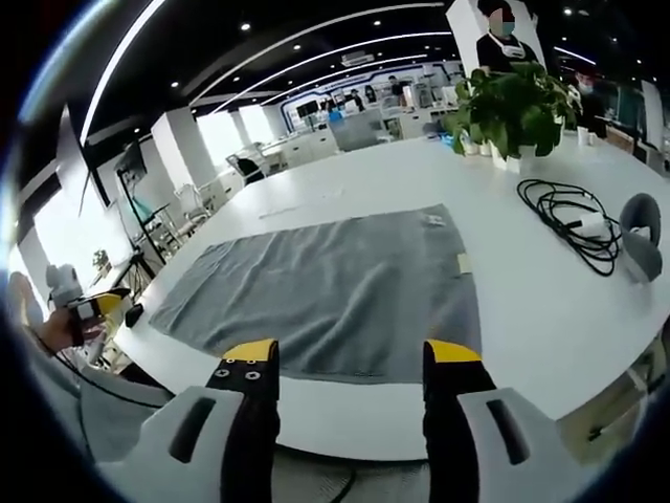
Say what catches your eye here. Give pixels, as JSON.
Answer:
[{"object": "plant", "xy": [513, 105]}]

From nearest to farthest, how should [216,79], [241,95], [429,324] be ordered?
[429,324] < [216,79] < [241,95]

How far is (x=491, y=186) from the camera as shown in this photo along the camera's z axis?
425 mm

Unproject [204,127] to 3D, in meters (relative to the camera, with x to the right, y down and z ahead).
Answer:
(-3.495, -2.947, 4.093)

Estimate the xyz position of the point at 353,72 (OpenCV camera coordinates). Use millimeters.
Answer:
(253, -5464, 5420)

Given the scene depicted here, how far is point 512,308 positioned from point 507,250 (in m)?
0.11

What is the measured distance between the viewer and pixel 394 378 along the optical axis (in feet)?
0.63

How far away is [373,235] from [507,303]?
26.0 cm

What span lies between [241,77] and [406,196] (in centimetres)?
622.4

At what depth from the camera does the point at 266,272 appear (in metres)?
0.41

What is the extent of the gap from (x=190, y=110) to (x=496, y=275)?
590.8 cm

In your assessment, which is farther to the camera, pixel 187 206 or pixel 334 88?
pixel 334 88

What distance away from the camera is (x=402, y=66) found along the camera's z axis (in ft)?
16.31

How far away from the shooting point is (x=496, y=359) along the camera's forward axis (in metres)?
0.16

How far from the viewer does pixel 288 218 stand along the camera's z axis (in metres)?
0.60

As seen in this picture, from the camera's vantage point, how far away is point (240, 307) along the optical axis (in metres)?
0.34

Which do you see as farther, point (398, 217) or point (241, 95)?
point (241, 95)

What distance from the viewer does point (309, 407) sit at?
187mm
